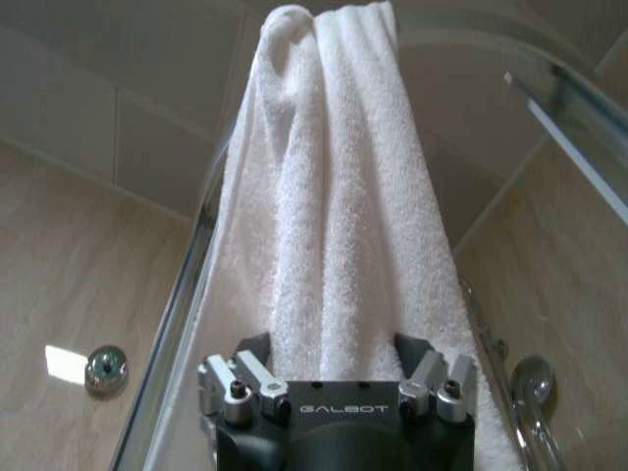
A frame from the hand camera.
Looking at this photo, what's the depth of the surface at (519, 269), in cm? 92.8
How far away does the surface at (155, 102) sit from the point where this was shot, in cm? 92.9
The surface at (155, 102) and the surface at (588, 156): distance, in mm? 991
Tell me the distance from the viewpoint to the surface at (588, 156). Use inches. 14.9
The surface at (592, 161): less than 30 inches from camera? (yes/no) yes
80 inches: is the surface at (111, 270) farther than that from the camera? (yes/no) no
